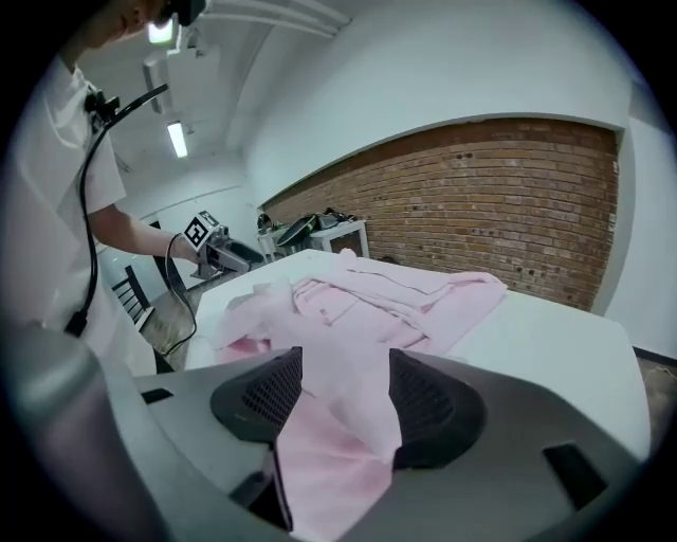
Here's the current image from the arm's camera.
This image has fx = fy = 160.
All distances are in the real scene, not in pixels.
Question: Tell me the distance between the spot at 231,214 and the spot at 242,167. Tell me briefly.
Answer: Roughly 1307 millimetres.

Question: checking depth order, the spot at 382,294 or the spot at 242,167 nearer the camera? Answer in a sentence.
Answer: The spot at 382,294 sits closer.

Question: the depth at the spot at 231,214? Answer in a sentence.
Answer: The camera is 3491 millimetres from the spot at 231,214.

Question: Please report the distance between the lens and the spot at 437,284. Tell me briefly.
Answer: 317 millimetres, roughly.

